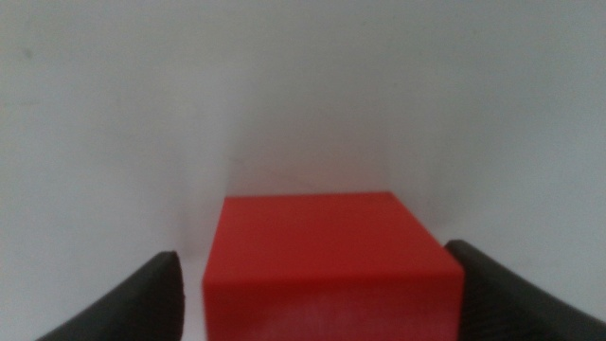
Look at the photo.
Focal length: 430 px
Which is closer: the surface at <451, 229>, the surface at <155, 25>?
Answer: the surface at <155, 25>
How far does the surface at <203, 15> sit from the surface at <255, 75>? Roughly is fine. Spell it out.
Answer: two centimetres
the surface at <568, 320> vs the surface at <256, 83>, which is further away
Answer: the surface at <256, 83>
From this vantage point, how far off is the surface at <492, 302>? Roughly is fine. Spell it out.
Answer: nine centimetres
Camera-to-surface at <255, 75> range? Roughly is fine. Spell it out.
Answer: thirteen centimetres
